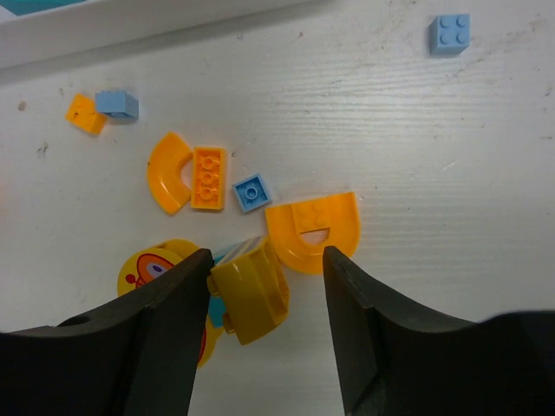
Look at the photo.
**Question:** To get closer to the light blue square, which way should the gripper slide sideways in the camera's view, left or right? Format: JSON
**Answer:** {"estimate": "right"}

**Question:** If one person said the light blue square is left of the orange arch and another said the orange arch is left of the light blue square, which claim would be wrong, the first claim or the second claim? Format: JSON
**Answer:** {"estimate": "the first claim"}

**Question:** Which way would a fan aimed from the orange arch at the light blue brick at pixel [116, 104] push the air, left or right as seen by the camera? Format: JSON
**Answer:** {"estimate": "left"}

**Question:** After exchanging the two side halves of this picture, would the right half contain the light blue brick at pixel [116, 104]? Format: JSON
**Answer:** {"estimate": "yes"}

